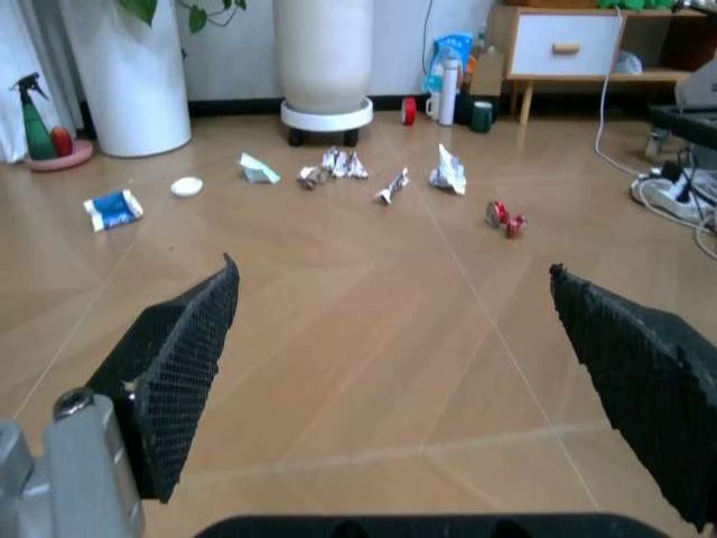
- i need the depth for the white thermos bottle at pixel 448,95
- The white thermos bottle at pixel 448,95 sits about 167.7 cm away.
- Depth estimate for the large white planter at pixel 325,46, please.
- Estimated at 131.5 cm.
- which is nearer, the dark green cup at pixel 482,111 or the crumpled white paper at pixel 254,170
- The closer one is the crumpled white paper.
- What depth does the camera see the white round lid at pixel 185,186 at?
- The camera is 114.2 cm from the white round lid at pixel 185,186.
